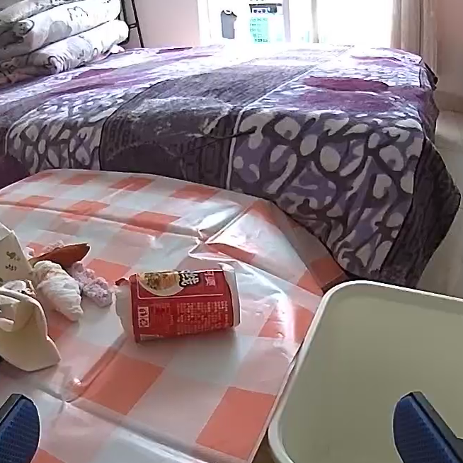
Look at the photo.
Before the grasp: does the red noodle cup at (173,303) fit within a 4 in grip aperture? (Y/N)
Y.
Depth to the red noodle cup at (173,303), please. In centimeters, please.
34.8 cm.
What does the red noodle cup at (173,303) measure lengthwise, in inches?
3.9 in.
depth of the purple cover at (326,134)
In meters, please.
0.591 m.
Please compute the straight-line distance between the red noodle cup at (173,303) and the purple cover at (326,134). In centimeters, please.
38.4 cm.
